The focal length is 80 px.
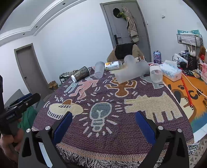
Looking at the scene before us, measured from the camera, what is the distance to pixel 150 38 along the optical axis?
130.0 cm

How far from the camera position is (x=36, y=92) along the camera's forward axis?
1955mm

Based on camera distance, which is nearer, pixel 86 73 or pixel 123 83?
pixel 123 83

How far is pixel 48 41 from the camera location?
64.82 inches

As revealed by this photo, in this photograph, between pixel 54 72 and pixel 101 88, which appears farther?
pixel 54 72

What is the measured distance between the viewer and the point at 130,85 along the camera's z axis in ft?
1.204

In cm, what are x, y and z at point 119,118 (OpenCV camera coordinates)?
(4.8, 9.2, 22.8)

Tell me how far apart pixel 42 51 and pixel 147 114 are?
3000 millimetres

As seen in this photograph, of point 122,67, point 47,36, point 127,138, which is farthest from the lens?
point 47,36

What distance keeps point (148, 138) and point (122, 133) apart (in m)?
0.135

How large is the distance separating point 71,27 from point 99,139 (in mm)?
2263

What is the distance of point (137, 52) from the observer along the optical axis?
844 mm

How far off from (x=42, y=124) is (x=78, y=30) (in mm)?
2037

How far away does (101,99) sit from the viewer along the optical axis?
332 mm

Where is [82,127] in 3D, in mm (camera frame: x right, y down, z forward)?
(-67, 127, 229)

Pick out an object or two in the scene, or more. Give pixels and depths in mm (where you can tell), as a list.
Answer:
- clear jar (156,74)
- tissue box (170,72): 288 mm
- purple can (157,57): 448 mm

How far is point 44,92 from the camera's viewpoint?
2309mm

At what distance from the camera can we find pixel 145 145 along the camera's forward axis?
13.1cm
